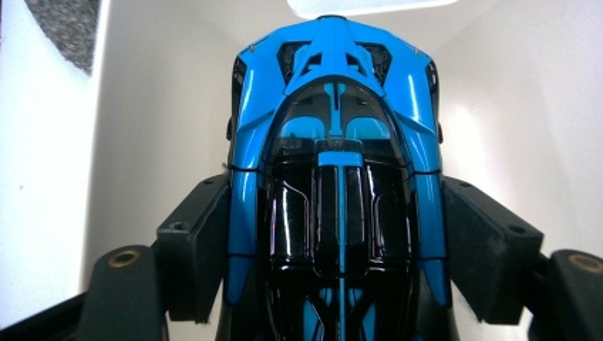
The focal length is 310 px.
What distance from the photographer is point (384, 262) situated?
0.07 m

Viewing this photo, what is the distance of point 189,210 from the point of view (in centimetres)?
6.7

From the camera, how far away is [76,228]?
0.756 ft

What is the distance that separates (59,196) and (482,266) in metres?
0.28

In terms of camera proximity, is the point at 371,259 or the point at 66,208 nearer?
the point at 371,259

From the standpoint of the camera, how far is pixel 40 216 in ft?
0.77

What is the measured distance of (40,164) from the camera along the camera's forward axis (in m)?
0.24

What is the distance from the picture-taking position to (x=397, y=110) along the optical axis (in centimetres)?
8.2

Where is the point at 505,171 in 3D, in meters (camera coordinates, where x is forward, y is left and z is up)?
(0.203, -0.135, -0.001)

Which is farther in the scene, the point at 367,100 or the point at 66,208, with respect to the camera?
the point at 66,208

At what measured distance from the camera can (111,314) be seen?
47 mm

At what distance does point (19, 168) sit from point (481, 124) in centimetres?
35.2

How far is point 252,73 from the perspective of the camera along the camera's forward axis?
85mm

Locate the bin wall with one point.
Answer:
(164,107)

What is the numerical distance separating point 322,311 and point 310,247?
1.5cm

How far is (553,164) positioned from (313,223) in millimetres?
202

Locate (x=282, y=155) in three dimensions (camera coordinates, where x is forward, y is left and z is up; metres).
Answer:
(0.078, 0.005, 0.004)

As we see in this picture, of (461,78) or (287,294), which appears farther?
(461,78)
